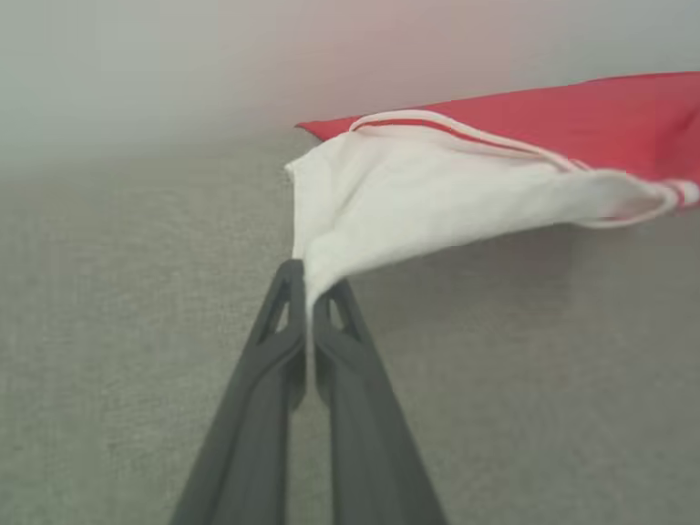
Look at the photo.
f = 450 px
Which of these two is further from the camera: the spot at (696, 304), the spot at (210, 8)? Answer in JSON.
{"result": "spot at (210, 8)"}
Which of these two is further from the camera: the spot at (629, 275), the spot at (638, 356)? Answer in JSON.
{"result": "spot at (629, 275)"}
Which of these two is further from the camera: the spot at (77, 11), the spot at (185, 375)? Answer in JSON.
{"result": "spot at (77, 11)"}
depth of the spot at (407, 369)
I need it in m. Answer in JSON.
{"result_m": 0.199}
